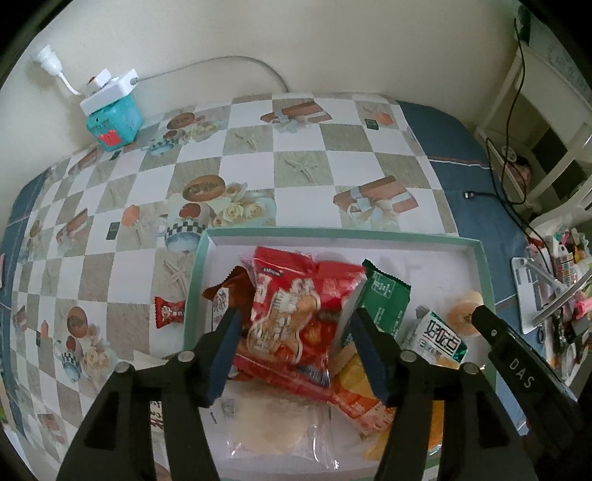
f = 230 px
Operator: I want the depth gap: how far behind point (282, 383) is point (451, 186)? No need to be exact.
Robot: 138 mm.
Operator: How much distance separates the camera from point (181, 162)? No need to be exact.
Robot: 258 mm.
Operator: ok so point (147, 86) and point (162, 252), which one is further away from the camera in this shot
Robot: Point (147, 86).
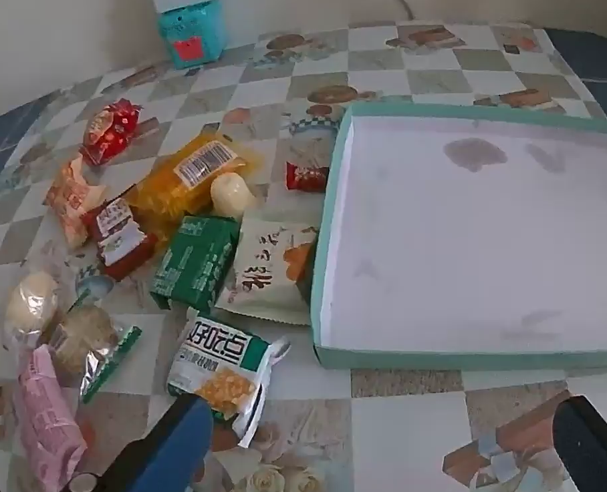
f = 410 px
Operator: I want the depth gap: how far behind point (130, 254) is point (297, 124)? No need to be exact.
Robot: 92 mm.
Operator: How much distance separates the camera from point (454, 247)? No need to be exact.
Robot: 273 mm.
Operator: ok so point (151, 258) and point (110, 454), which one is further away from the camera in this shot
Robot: Point (151, 258).
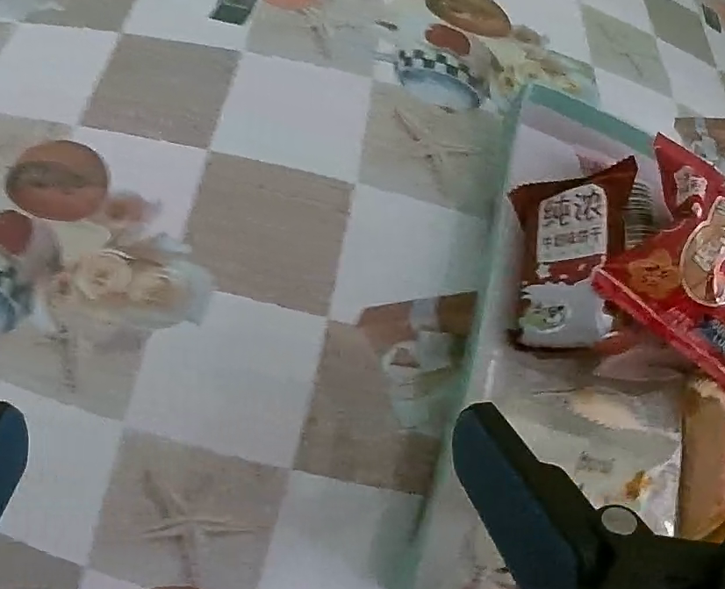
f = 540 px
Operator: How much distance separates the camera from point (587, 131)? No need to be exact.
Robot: 249 mm.
